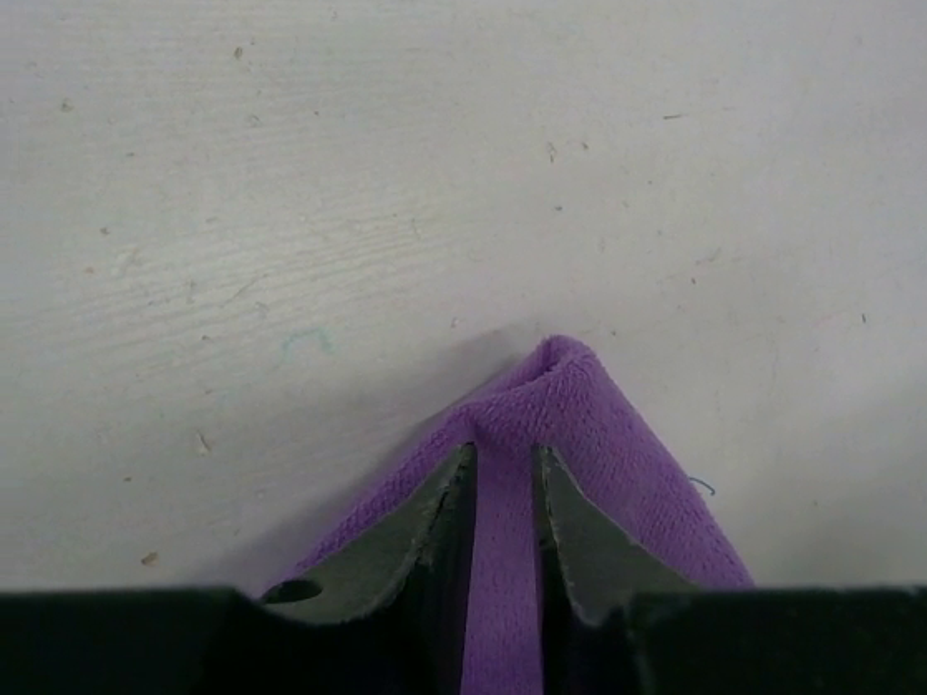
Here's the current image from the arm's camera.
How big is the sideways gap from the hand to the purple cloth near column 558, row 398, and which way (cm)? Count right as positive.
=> 1.3
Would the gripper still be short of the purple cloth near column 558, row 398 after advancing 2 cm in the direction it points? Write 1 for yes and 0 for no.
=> 1
